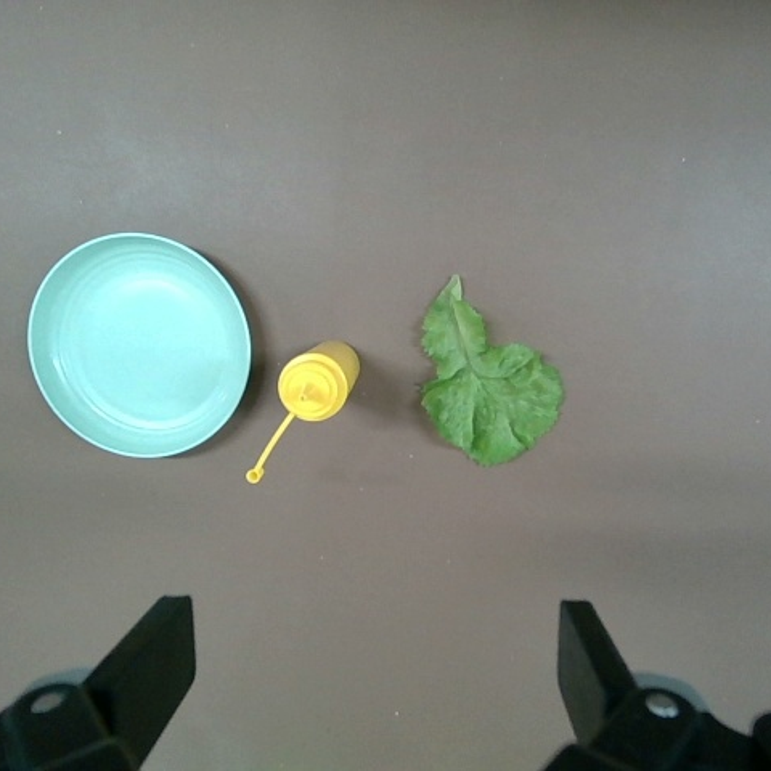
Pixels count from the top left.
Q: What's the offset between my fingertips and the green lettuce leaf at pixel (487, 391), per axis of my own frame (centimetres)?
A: 7.2 to the right / 1.1 up / 39.9 forward
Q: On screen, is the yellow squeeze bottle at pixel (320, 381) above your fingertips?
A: yes
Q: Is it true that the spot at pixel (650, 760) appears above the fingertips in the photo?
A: no
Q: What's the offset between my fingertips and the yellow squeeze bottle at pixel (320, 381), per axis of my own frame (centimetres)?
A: 5.6 to the left / 3.4 up / 26.1 forward
